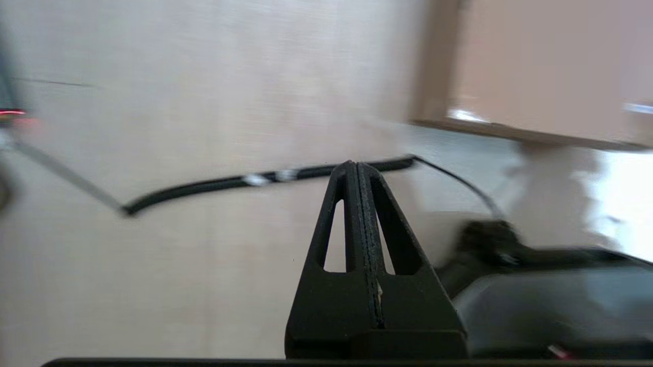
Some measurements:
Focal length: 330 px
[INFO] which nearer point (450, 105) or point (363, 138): point (450, 105)
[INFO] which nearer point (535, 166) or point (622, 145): point (622, 145)
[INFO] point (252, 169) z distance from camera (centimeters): 60
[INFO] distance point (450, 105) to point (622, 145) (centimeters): 26
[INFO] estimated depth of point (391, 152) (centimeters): 61
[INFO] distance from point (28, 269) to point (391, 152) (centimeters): 72
